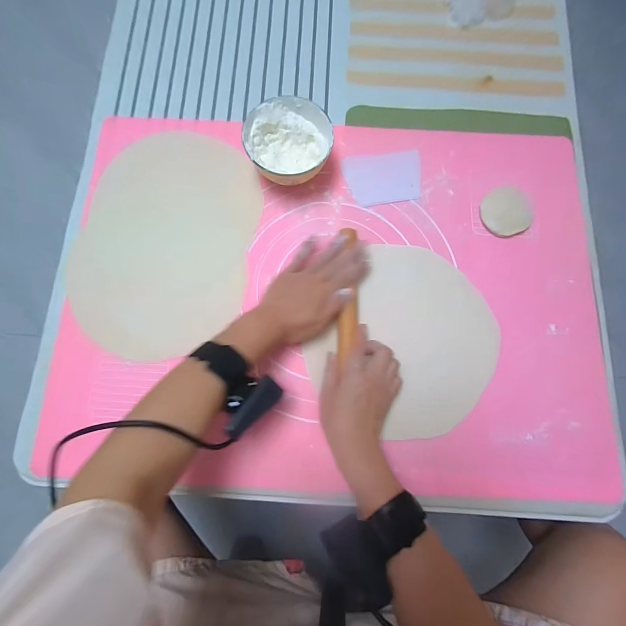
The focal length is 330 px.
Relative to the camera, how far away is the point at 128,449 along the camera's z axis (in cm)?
25.2

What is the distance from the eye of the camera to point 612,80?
1030mm

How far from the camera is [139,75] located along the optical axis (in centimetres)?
52.4

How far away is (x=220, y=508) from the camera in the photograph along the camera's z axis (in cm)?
80.9

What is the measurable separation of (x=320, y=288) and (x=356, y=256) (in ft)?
0.24

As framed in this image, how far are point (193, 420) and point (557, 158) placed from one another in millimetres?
607

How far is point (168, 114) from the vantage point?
516 millimetres

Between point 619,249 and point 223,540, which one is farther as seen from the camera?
point 619,249

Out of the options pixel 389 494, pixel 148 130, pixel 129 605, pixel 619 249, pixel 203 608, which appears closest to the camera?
pixel 129 605

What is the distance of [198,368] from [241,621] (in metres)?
0.33

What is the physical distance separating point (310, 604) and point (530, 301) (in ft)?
1.65

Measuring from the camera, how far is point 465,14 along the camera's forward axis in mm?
546

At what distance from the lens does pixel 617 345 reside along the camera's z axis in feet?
3.14

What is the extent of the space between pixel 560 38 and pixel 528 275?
394 mm

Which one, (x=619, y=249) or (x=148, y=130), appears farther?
(x=619, y=249)

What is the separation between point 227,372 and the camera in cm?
39.4

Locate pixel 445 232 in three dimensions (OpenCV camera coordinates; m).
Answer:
(0.190, -0.115, 0.478)

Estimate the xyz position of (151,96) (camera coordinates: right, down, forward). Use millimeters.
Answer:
(-251, -339, 521)

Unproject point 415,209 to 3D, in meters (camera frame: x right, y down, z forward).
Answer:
(0.147, -0.148, 0.476)

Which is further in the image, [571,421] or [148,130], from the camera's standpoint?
[148,130]

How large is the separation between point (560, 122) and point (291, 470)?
65.7 cm

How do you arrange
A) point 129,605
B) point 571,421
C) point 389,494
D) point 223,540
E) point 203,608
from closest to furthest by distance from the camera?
point 129,605 < point 389,494 < point 203,608 < point 571,421 < point 223,540

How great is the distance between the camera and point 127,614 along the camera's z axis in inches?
7.24
